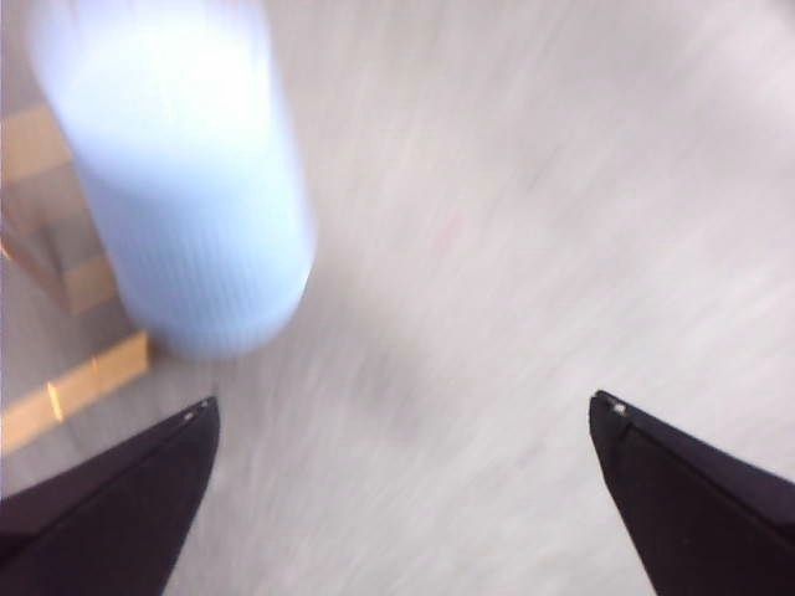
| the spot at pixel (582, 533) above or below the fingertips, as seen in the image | below |
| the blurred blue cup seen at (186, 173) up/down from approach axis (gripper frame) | up 5.0 cm |
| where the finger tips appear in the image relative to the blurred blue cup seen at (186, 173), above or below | below |
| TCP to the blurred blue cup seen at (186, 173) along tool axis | 3.6 cm |
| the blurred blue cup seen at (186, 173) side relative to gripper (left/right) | left |
